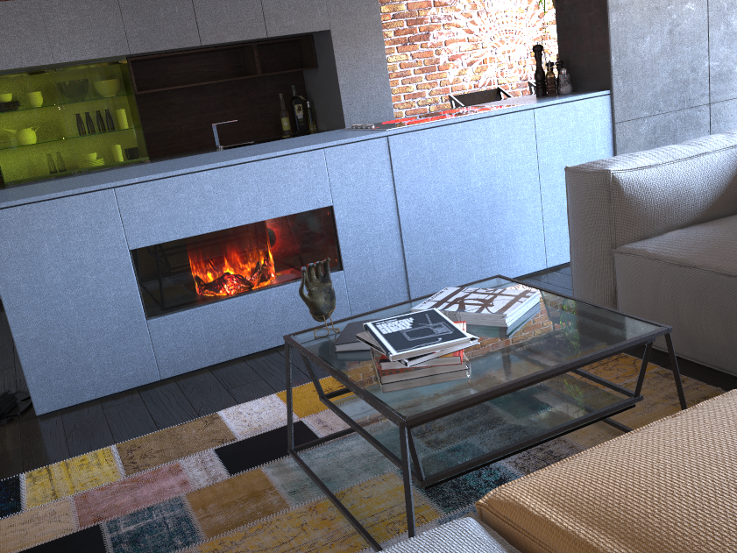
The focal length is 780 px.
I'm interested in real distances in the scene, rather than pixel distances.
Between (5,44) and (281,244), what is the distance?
266 cm

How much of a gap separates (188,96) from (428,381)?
4780 millimetres

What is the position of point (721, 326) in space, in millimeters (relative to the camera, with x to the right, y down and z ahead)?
(1129, 160, 2451)

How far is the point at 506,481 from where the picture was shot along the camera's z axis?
2.07 metres

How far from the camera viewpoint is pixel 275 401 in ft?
9.32

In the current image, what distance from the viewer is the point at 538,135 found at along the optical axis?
3.81 m

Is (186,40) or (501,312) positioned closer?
(501,312)

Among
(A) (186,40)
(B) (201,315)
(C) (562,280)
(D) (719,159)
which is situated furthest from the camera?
(A) (186,40)

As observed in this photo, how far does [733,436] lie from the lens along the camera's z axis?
136 cm

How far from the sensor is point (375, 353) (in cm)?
191

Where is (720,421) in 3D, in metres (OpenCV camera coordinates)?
(0.67, 0.28, 1.44)

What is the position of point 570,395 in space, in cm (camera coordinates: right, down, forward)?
(55, 32, 209)

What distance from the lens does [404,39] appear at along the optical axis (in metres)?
6.68

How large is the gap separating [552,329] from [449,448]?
41 centimetres

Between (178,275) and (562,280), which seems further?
(562,280)

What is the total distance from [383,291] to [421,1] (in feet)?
12.9

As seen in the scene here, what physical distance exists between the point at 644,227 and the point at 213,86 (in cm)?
412

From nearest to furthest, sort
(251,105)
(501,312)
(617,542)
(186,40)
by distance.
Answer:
(617,542) → (501,312) → (186,40) → (251,105)

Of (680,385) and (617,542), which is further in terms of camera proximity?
(680,385)

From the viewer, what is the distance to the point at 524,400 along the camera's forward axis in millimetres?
2106

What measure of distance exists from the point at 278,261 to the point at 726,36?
2.76 meters

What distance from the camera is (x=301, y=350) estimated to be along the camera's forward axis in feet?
7.05

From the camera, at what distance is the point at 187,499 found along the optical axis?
2242 millimetres
